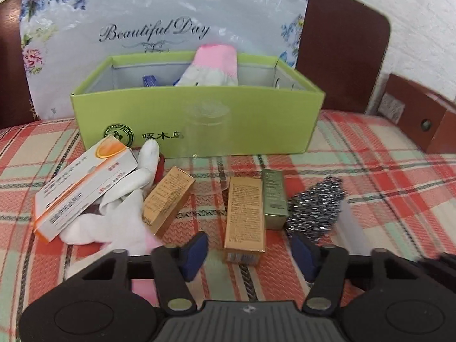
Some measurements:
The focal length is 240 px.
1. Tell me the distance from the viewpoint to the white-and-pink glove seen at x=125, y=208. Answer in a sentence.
From the lens, the white-and-pink glove seen at x=125, y=208 is about 15.7 centimetres away.
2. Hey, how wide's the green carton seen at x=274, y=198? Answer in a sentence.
The span of the green carton seen at x=274, y=198 from edge to edge is 2.3 centimetres.
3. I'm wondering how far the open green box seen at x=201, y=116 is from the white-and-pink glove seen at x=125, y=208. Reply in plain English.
Straight-line distance, the white-and-pink glove seen at x=125, y=208 to the open green box seen at x=201, y=116: 9.7 centimetres.
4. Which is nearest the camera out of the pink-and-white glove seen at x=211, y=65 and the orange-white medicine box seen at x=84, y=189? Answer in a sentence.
Between the pink-and-white glove seen at x=211, y=65 and the orange-white medicine box seen at x=84, y=189, the one that comes first in depth is the orange-white medicine box.
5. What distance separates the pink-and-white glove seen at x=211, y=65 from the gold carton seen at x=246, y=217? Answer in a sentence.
The distance from the pink-and-white glove seen at x=211, y=65 to the gold carton seen at x=246, y=217 is 22.3 centimetres.
